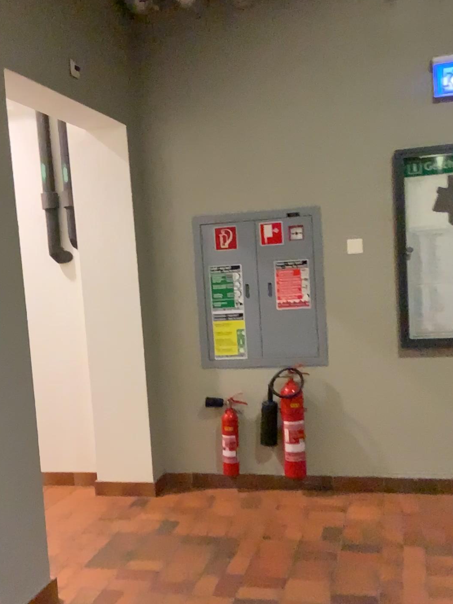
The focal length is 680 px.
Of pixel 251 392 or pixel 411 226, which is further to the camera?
pixel 251 392

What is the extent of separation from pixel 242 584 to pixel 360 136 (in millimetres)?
2517

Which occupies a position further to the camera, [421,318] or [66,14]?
[421,318]

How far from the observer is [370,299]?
4014 mm

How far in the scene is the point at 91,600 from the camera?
2.89 metres

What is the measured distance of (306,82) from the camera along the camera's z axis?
4.02 m

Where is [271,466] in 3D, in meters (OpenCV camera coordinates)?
(0.28, 1.02, 4.20)

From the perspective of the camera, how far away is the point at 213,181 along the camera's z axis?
421 centimetres

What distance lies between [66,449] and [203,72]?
2.62 meters

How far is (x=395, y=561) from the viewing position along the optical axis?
3.09 metres

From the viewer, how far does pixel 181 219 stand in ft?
14.0

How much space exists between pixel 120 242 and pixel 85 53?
3.61 ft

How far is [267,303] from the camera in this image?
4.17 metres

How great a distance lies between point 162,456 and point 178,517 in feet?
2.08

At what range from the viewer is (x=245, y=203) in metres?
4.17

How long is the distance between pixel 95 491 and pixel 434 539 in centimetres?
214

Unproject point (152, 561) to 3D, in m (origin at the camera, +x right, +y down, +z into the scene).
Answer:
(-0.36, 1.26, 3.25)

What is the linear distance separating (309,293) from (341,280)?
8.0 inches

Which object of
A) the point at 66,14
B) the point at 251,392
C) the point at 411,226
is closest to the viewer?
the point at 66,14

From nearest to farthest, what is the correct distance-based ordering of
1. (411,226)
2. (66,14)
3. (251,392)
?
(66,14) → (411,226) → (251,392)

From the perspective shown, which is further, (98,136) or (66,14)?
(98,136)

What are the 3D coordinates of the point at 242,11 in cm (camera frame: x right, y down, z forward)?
(9, -170, 406)

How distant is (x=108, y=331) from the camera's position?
13.9ft
